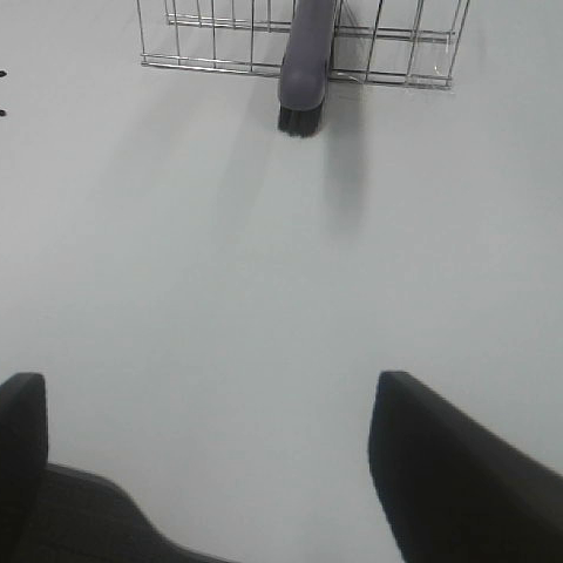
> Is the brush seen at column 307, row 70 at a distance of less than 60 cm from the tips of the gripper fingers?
Yes
